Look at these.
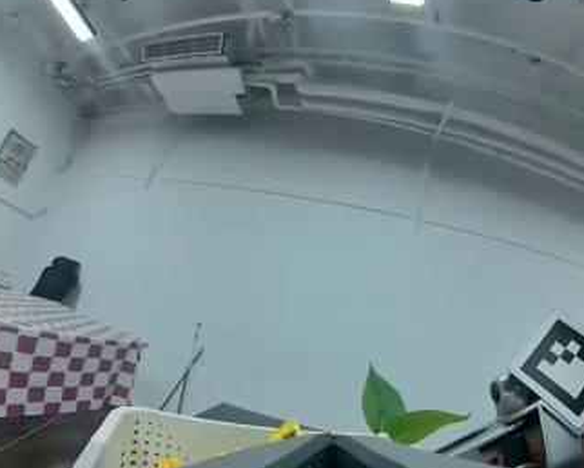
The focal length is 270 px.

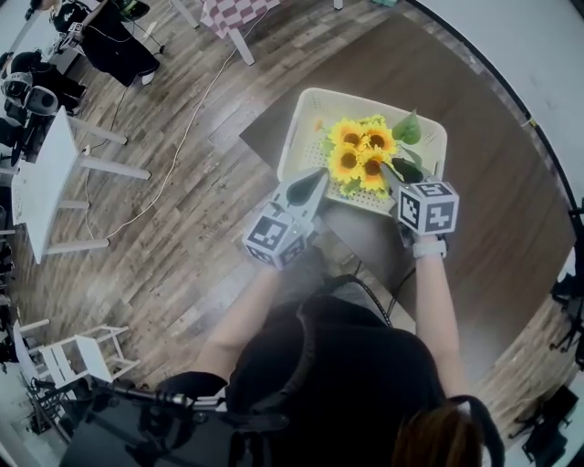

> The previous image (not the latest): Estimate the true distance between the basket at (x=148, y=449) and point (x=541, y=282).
approximately 252cm
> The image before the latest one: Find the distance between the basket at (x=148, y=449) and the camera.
approximately 20cm
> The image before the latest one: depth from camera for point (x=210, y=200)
approximately 247cm
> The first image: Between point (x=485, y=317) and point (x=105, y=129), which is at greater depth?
point (x=105, y=129)
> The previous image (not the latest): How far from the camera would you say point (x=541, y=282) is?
approximately 160cm
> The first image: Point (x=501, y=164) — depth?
approximately 210cm
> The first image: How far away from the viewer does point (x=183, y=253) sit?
approximately 230cm
